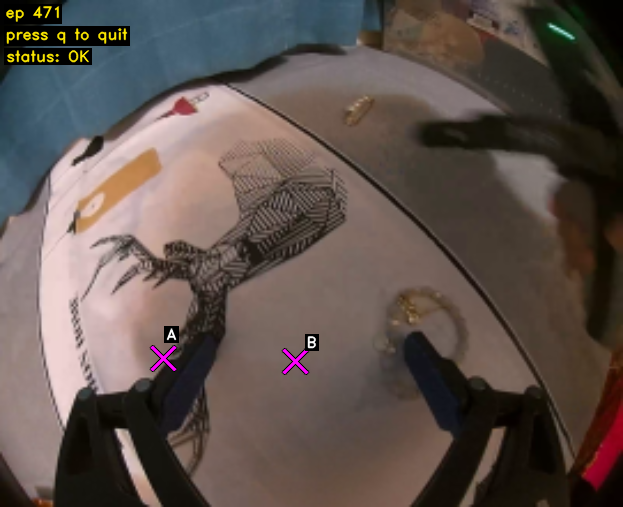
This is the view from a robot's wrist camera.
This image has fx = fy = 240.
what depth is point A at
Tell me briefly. Looking through the camera, point A is about 10.8 centimetres away.
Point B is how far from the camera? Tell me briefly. The z-distance from the camera to point B is 11.0 centimetres.
